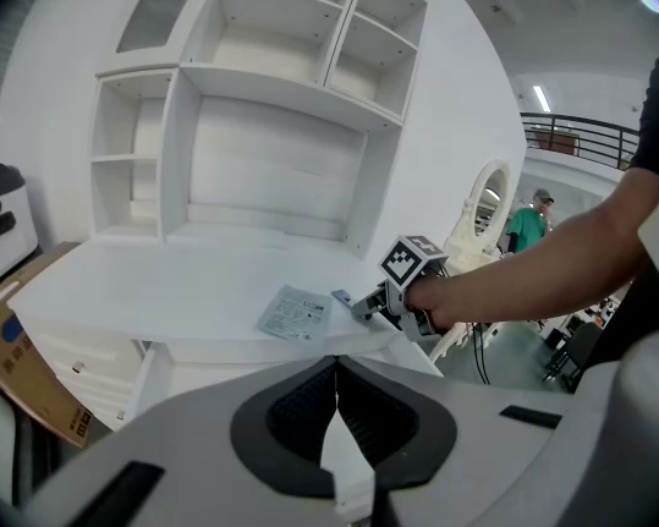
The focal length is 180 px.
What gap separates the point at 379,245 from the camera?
3.337 feet

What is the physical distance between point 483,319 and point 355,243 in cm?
61.5

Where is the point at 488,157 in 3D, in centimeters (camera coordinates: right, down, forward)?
(116.6, -79.1, 99.3)

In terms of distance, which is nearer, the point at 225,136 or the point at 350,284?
the point at 350,284

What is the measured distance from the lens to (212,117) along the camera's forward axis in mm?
519

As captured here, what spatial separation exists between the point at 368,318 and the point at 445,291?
184 mm

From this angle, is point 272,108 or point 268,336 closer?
point 268,336

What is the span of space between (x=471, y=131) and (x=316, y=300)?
140.0 cm

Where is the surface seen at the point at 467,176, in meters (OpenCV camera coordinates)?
(0.935, -0.595, 1.012)

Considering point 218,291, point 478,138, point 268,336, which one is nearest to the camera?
point 268,336

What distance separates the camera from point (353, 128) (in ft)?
2.23

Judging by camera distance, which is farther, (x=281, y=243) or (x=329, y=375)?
(x=281, y=243)

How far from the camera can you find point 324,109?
54.3 centimetres

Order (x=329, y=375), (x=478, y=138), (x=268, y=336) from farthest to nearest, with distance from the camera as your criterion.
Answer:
(x=478, y=138)
(x=268, y=336)
(x=329, y=375)

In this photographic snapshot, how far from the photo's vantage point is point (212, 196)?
2.128 ft

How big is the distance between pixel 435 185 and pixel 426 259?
988mm

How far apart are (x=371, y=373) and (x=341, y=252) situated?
26.25 inches

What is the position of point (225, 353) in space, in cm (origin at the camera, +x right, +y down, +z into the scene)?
(-20.6, 17.8, 31.8)

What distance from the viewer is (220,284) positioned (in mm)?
365

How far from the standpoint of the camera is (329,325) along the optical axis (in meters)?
0.34

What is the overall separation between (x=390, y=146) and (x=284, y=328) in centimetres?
67.5

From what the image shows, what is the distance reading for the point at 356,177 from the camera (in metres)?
0.80

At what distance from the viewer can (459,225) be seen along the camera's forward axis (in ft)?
3.85
